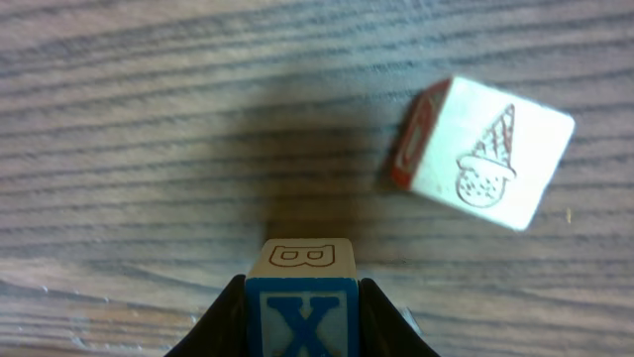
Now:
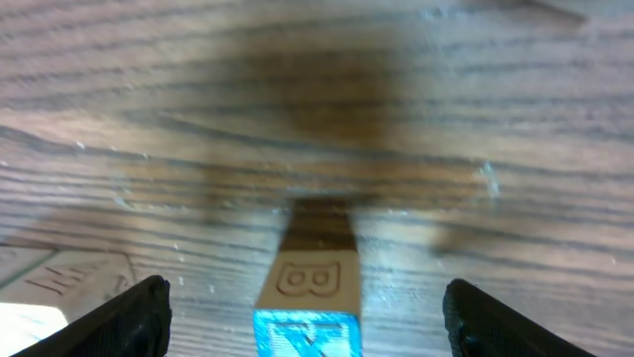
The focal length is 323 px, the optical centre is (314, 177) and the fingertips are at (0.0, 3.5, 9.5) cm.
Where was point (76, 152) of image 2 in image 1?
[40, 295]
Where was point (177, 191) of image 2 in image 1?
[134, 332]
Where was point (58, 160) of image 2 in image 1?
[21, 302]
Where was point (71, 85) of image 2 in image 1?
[44, 237]
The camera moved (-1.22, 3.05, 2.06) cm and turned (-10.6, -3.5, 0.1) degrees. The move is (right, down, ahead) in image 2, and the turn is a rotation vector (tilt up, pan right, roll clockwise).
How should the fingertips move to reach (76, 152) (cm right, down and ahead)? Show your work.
Match in image 1: (40, 295)
Lens distortion: small
Without the rotation = (40, 295) rotated by (10.6, 3.5, -0.1) degrees = (84, 227)
Parallax in y = 227 - 152 = 75 px
Pixels from centre = 227 - 177 = 50 px
Depth = (focal length * move down - pixels from centre * move ahead) / parallax = (323 * 3.05 - 50 * 2.06) / 75 = (985.15 - 103) / 75 = 882.15 / 75 = 11.8 cm
Right of the camera = (x - centre x) * depth / focal length = (76 - 314) * 11.8 / 323 = -8.7 cm
Down from the camera = (y - centre y) * depth / focal length = (152 - 177) * 11.8 / 323 = -0.9 cm
From the fingertips = (right, down, depth) - fingertips = (-8.7, -0.9, 11.8) - (0.0, 3.5, 9.5) = (-8.7, -4.4, 2.3) cm
Between the fingers? no
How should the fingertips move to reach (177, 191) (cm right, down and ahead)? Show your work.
Match in image 1: (134, 332)
Lens distortion: small
Without the rotation = (134, 332) rotated by (10.6, 3.5, -0.1) degrees = (170, 261)
Parallax in y = 261 - 191 = 70 px
Pixels from centre = 261 - 177 = 84 px
Depth = (focal length * move down - pixels from centre * move ahead) / parallax = (323 * 3.05 - 84 * 2.06) / 70 = (985.15 - 173.04) / 70 = 812.11 / 70 = 11.6 cm
Right of the camera = (x - centre x) * depth / focal length = (177 - 314) * 11.6 / 323 = -4.9 cm
Down from the camera = (y - centre y) * depth / focal length = (191 - 177) * 11.6 / 323 = 0.5 cm
From the fingertips = (right, down, depth) - fingertips = (-4.9, 0.5, 11.6) - (0.0, 3.5, 9.5) = (-4.9, -3.0, 2.1) cm
Between the fingers? no
